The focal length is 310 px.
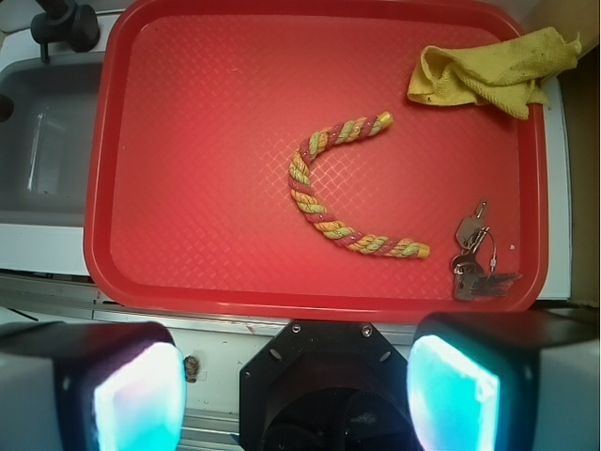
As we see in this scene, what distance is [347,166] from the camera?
11.25 inches

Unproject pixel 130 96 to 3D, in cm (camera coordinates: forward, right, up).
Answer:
(29.5, -15.3, 13.1)

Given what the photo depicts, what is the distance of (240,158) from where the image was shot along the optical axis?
289mm

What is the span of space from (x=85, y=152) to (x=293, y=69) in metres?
0.223

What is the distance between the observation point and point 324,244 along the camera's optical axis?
0.926ft

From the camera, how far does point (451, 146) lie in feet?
0.934

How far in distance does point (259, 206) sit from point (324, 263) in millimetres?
79

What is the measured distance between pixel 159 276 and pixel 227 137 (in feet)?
0.473

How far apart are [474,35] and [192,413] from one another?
0.459 metres

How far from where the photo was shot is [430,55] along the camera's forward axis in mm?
267

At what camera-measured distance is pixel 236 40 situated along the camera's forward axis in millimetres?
297

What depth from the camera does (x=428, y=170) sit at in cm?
28.4

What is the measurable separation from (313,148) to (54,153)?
0.863 ft

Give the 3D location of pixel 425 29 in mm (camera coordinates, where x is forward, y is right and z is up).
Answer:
(294, 140, 200)

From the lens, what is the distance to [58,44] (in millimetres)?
307

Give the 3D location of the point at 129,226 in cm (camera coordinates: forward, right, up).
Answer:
(28.6, -14.6, 0.3)

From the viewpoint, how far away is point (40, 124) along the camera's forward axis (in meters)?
0.304

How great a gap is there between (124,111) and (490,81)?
0.344m
